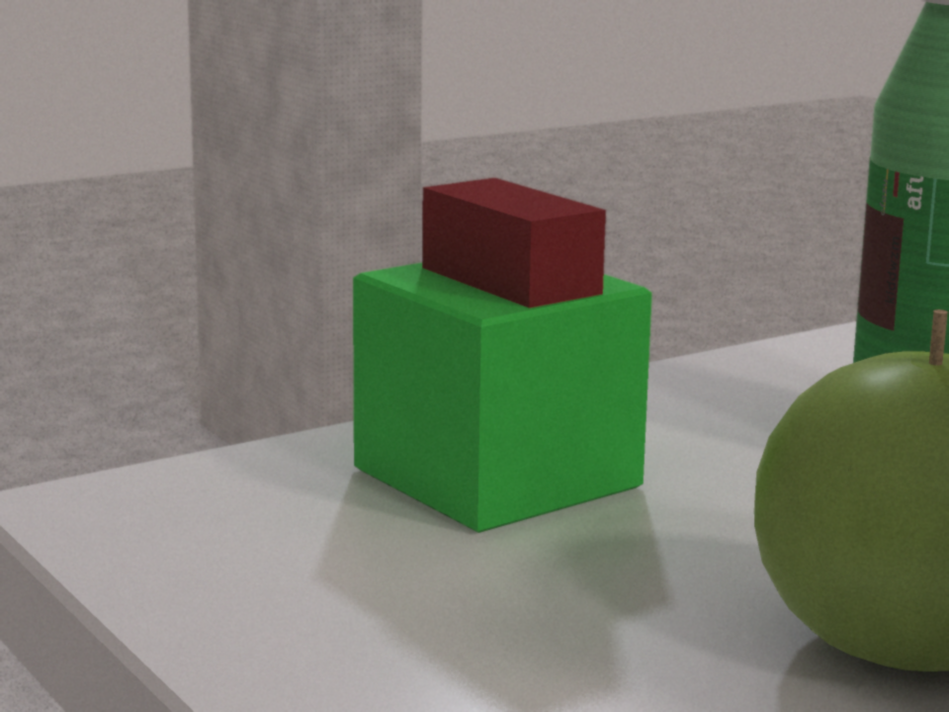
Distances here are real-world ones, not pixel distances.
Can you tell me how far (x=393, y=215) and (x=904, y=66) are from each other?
229.3 cm

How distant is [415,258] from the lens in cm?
274.8

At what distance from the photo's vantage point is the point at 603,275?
16.35 inches

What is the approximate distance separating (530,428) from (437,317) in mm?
33

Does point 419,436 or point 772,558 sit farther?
point 419,436

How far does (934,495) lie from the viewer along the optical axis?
1.045 ft

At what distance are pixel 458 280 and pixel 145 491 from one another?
9.0 centimetres

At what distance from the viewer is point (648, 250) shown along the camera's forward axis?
435.1cm

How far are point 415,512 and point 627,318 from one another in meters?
0.067

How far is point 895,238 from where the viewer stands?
0.431m

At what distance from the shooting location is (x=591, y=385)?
0.419 metres

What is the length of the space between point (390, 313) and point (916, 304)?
12.5 centimetres

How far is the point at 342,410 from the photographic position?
9.007ft

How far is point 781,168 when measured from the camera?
5.330 meters

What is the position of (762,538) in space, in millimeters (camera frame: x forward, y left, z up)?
(345, -55, -35)

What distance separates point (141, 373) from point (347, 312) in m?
0.813

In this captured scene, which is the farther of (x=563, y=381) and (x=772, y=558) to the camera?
(x=563, y=381)

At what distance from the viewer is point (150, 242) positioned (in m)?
4.351

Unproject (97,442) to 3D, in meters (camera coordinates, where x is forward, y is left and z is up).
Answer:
(3.027, 0.631, -0.145)

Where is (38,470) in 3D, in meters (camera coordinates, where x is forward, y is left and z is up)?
(2.901, 0.700, -0.183)
